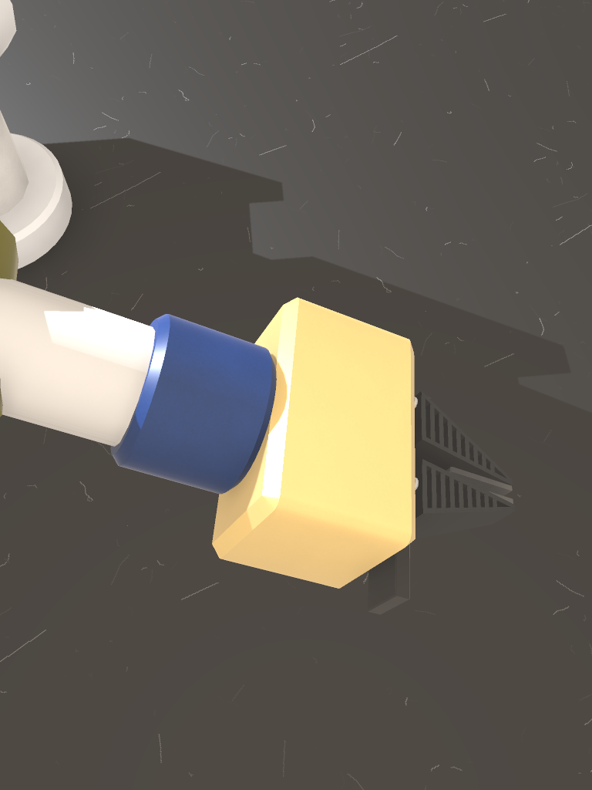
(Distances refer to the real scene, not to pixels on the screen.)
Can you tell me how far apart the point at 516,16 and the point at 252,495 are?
662 millimetres

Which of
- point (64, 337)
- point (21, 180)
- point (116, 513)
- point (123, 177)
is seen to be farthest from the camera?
point (123, 177)

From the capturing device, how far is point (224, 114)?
69.2cm

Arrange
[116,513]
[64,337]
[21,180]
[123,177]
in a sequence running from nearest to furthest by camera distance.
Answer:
[64,337] < [116,513] < [21,180] < [123,177]

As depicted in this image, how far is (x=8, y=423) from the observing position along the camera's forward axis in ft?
1.818

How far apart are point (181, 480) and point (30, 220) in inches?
15.52

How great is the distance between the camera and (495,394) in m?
0.560

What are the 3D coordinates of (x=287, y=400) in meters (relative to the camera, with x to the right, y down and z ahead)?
(-0.003, 0.002, 0.265)

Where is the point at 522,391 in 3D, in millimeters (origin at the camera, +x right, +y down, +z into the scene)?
(158, -2, 561)

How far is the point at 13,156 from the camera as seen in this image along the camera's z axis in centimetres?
58.1

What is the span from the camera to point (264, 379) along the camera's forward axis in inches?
10.37

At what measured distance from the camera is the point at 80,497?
20.77 inches

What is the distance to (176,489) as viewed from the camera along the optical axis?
530 millimetres

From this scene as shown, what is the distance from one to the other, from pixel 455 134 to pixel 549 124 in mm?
81

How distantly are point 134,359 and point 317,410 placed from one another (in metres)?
0.062

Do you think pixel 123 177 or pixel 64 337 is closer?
pixel 64 337

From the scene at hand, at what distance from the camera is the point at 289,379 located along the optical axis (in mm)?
270

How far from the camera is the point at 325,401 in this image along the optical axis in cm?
27.1

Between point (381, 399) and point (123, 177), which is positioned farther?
point (123, 177)

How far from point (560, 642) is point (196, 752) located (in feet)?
0.733

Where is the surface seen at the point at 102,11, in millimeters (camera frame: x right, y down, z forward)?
(-183, -362, 758)

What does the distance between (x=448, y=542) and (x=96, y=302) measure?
30.9cm

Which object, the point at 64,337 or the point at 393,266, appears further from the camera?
the point at 393,266
